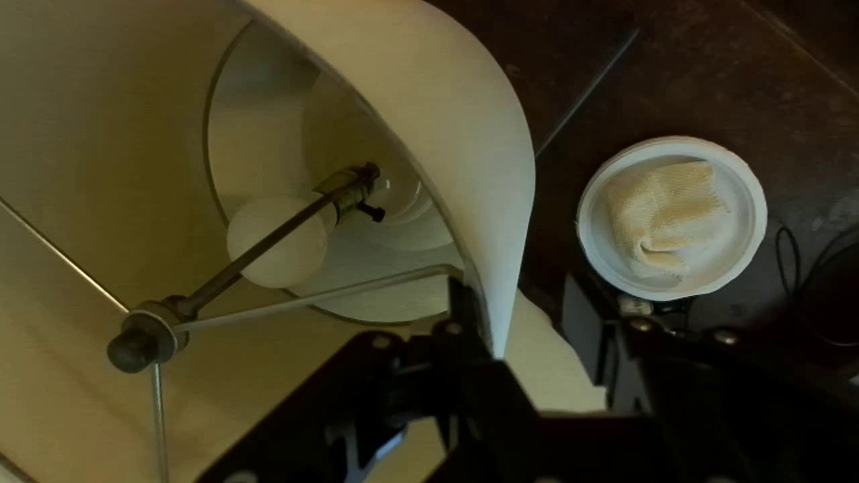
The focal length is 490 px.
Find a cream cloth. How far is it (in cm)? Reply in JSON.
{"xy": [666, 206], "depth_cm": 71.0}
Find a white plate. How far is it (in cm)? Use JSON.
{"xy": [717, 260], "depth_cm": 74.5}
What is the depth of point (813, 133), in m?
0.666
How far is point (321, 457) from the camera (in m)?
0.087
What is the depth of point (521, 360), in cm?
67.0
